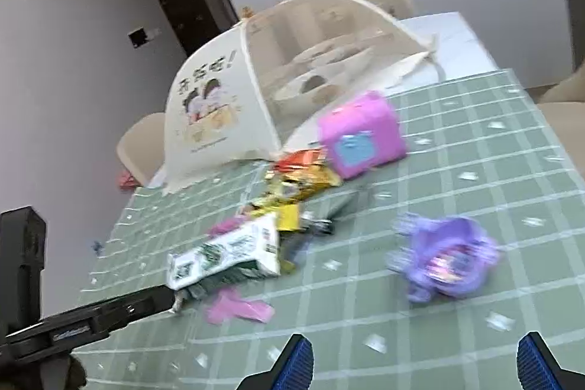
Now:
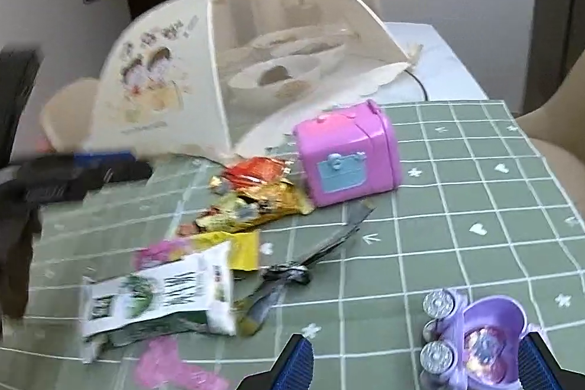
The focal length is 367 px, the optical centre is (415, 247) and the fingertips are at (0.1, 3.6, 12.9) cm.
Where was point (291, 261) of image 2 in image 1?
[322, 220]
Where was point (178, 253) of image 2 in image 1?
[238, 225]
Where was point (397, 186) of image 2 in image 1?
[404, 153]
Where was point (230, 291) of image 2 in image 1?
[276, 245]
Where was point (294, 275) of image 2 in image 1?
[320, 227]
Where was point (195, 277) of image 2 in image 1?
[249, 238]
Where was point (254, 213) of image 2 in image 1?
[295, 190]
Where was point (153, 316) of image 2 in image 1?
[220, 269]
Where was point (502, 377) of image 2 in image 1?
[464, 277]
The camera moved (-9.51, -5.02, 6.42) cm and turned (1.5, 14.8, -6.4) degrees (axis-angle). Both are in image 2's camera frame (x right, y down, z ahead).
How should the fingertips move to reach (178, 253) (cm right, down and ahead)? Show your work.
Match in image 1: (238, 225)
Lens distortion: too large to triangulate
Estimated depth ≈ 28.1 cm
Right of the camera ≈ -21.5 cm
Down from the camera ≈ 0.6 cm
From the fingertips = (right, down, depth) - fingertips = (-21.5, 0.6, 28.1) - (0.1, 3.6, 12.9) = (-21.6, -3.0, 15.2) cm
Would closing now pinch that exact spot? no
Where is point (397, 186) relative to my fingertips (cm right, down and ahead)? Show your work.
Match in image 1: (404, 153)
Lens distortion: small
With the camera's turn undone = (404, 153) rotated by (-1.5, -14.8, 6.4) degrees = (317, 154)
Shift in x = 317 - 397 = -80 px
Pixels from centre = 317 - 415 = -98 px
Depth = (focal length * move right - pixels from centre * move ahead) / shift = (367 * (-9.51) - (-98) * 6.42) / (-80) = (-3490.17 - (-629.16)) / (-80) = -2861.01 / (-80) = 35.8 cm
Right of the camera = (x - centre x) * depth / focal length = (397 - 415) * 35.8 / 367 = -1.8 cm
Down from the camera = (y - centre y) * depth / focal length = (186 - 247) * 35.8 / 367 = -6.0 cm
From the fingertips = (right, down, depth) - fingertips = (-1.8, -6.0, 35.8) - (0.1, 3.6, 12.9) = (-1.9, -9.6, 22.9) cm
Would closing now pinch that exact spot? no
